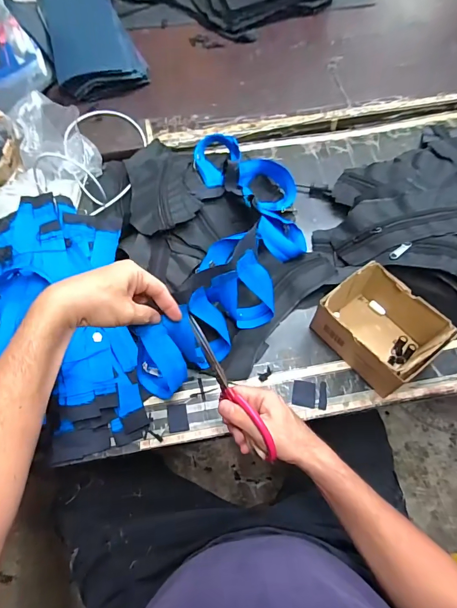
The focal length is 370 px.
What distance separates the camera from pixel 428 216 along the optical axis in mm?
625

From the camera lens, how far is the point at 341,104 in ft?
2.843

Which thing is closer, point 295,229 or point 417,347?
point 417,347

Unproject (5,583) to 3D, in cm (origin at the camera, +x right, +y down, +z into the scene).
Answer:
(-69.1, 87.0, 100.6)

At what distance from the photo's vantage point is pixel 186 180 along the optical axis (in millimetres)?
703

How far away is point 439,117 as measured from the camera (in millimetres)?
873

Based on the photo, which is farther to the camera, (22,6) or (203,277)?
(22,6)

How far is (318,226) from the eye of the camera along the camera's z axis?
71.7cm

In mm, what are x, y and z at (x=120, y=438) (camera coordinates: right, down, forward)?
(-158, 202, 511)

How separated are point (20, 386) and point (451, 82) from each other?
1.126m

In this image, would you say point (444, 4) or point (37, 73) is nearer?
point (37, 73)

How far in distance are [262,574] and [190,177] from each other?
63.1 cm

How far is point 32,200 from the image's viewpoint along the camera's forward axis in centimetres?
66.6

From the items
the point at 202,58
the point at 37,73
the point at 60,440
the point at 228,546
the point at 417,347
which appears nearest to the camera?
the point at 228,546

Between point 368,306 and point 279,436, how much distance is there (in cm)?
31.2

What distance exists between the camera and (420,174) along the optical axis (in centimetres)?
68.4

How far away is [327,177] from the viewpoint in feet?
2.593

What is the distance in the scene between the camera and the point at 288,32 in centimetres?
100.9

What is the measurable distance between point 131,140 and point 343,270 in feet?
1.691

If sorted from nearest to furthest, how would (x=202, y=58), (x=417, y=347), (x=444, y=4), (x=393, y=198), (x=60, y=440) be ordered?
(x=60, y=440)
(x=417, y=347)
(x=393, y=198)
(x=202, y=58)
(x=444, y=4)

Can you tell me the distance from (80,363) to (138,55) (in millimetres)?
737

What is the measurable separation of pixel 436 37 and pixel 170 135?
766 mm

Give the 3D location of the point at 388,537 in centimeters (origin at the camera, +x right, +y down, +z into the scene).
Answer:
(17.7, 26.1, 37.6)
